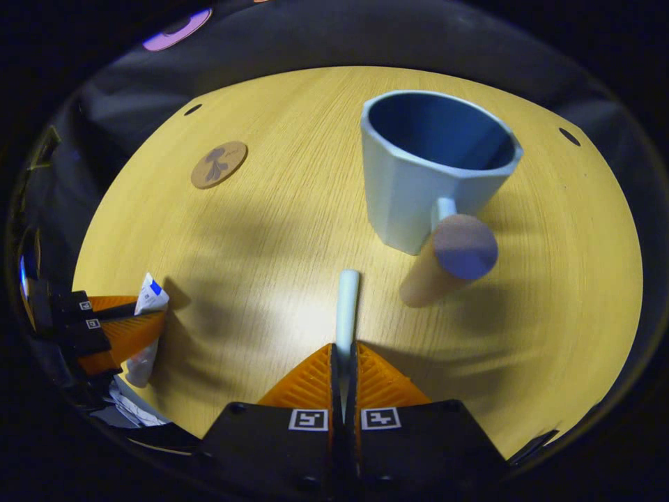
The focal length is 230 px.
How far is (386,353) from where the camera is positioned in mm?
139

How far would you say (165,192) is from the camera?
0.245 metres

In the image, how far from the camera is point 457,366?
0.414 feet

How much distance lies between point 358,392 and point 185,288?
188 mm

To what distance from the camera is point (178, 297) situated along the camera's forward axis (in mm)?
180

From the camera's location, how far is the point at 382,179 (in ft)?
0.311

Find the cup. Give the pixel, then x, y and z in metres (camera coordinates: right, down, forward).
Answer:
[426,175], at (0.033, -0.032, 0.072)

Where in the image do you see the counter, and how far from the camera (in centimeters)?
(259, 230), 19.1 centimeters

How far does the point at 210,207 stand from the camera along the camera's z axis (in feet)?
0.701

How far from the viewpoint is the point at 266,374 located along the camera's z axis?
0.144 meters

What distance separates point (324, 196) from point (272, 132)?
15.1 cm

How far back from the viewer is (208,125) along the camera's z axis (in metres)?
0.299

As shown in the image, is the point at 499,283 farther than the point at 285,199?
No

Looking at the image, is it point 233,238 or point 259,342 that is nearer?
point 259,342

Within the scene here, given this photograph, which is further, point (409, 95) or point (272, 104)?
point (272, 104)

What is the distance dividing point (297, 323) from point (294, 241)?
0.242 ft

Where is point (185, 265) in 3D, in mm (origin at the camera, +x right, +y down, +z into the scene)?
(-152, 16, 191)

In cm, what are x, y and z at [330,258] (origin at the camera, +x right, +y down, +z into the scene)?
(-0.3, 0.6, 17.1)

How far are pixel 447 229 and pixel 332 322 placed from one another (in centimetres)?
11.9
